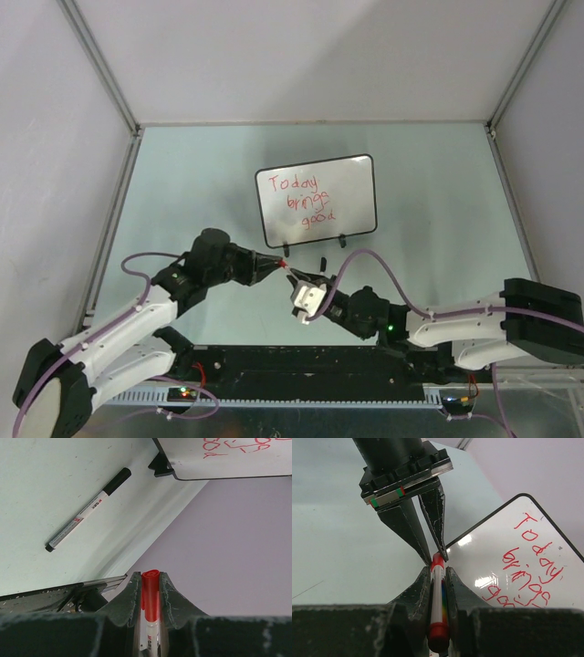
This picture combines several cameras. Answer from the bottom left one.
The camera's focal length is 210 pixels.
Question: What is the direct line distance between the loose marker at (88,509) and the spot at (200,583)? Give it in inches. Roughly is fine.
Answer: Around 25 in.

Question: What is the direct line distance between the spot at (69,501) and the spot at (206,589)? Give it in inches. Roughly is fine.
Answer: Around 27 in.

Question: What is the direct line distance between the spot at (105,496) and the spot at (244,589)? Give it in inches. Roughly is fine.
Answer: Around 27 in.

Question: What is the direct line distance between the spot at (109,597) and the spot at (249,543)? Give it in inches. Roughly is fine.
Answer: Around 23 in.

Question: Relative to the camera, is the spot at (200,583) farther off than the loose marker at (88,509)?
Answer: Yes.

